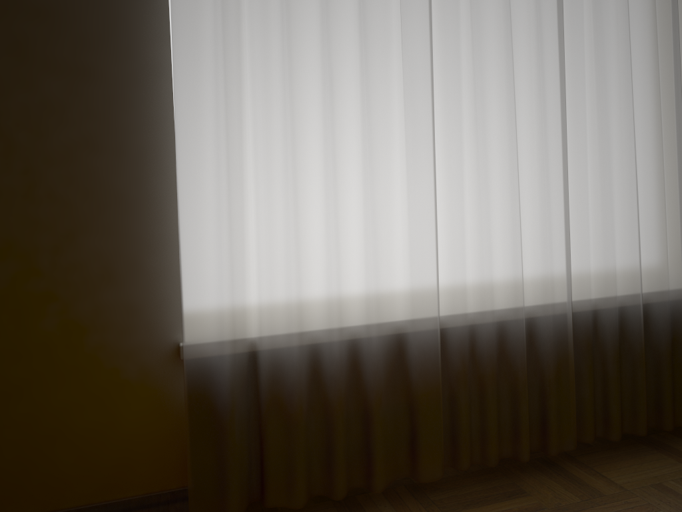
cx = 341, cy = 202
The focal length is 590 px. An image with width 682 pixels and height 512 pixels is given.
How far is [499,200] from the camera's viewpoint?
1.76 meters

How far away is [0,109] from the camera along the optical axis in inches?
56.2

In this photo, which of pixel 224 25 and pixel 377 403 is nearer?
pixel 224 25

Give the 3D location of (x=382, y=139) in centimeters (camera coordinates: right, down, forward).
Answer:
(12, -18, 164)

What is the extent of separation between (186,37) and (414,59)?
2.03 feet

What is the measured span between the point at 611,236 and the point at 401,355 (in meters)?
0.77

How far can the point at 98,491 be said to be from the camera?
1492 mm

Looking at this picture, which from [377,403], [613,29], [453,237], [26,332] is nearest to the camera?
[26,332]

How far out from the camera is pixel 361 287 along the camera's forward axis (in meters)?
1.62

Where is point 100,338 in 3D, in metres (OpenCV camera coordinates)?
(-0.61, 0.34, 1.49)

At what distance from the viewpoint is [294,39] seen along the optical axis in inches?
61.4

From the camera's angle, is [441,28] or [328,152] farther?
[441,28]

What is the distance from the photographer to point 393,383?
1.66m

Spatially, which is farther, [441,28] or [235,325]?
[441,28]

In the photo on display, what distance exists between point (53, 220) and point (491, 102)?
1.25 m

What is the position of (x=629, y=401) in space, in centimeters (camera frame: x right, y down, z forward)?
(93, 64, 190)

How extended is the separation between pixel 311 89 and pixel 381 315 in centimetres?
65

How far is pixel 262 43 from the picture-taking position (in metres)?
1.53

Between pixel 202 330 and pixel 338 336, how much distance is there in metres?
0.36

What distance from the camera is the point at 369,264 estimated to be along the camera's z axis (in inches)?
62.7

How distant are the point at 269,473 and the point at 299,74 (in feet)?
3.45

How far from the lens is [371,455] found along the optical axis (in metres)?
1.60

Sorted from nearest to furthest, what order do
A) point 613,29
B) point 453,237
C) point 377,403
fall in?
point 377,403 → point 453,237 → point 613,29
